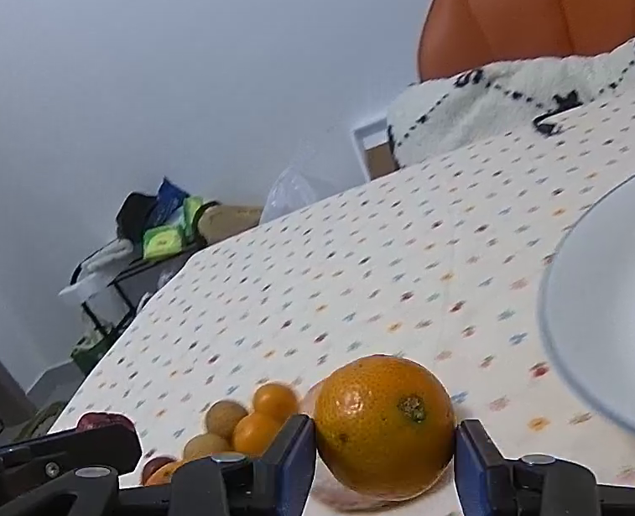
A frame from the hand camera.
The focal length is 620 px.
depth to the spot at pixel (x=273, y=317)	43.5 cm.
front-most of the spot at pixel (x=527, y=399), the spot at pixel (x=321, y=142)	The spot at pixel (x=527, y=399).
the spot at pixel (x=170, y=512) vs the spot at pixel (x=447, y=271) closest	The spot at pixel (x=170, y=512).
